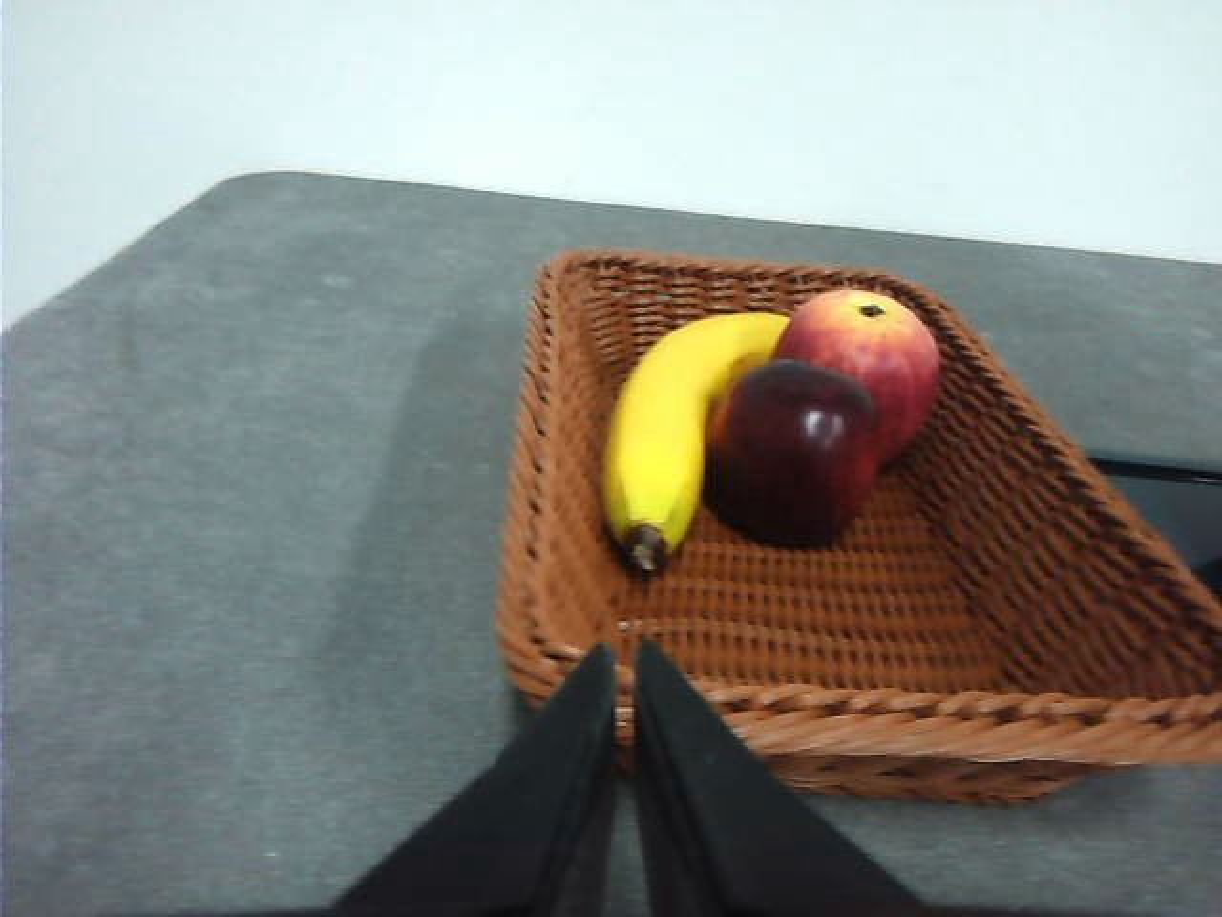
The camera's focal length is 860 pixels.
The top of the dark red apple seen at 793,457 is 2.8 in above the table.
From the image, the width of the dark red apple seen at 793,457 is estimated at 2.4 in.
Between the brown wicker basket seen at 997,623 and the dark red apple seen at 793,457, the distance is 3.4 in.
